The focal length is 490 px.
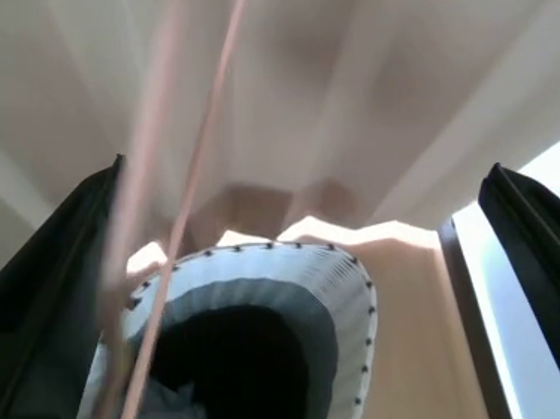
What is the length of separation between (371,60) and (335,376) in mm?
481

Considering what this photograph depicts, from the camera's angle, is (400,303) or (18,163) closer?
(18,163)

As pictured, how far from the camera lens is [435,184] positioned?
900mm

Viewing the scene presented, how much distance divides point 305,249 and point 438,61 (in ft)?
0.968

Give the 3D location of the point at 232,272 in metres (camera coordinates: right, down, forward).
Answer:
(-0.070, 0.093, 0.719)

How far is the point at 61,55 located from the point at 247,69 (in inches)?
6.71

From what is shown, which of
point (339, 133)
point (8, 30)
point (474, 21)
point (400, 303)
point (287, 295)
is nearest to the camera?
point (8, 30)

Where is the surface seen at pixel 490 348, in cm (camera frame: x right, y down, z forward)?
(45.8, 30.1, 104.8)

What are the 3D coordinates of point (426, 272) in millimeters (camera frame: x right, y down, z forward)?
(357, 152, 1174)

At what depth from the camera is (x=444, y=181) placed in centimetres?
89.7

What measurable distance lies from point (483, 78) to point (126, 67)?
16.11 inches

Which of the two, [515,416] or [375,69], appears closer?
[375,69]

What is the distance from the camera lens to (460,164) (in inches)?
32.46

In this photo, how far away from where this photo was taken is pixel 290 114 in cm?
58.0

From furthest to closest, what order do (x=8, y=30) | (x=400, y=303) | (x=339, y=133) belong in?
1. (x=400, y=303)
2. (x=339, y=133)
3. (x=8, y=30)

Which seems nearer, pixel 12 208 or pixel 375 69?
pixel 375 69

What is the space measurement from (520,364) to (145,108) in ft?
2.891

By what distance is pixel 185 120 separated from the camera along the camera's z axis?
54.0cm

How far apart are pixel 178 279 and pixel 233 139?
202 mm

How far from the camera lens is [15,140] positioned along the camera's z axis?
51.0cm

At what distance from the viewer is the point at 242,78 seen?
491 millimetres

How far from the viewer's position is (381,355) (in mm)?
1093

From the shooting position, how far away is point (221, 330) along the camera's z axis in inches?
36.66
